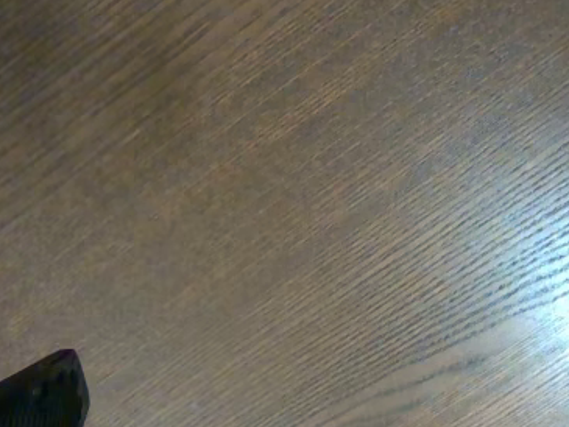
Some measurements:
1. Please report the distance between the lens and the point at (94,106). No need to be exact.
8 inches
2. How far does the point at (33,187) sit from the point at (348,125)? No need to be exact.
5 inches
3. Find the depth of the point at (295,363). No need to be exact.
9 inches
4. Range to the point at (49,63)? No need to be exact.
8 inches
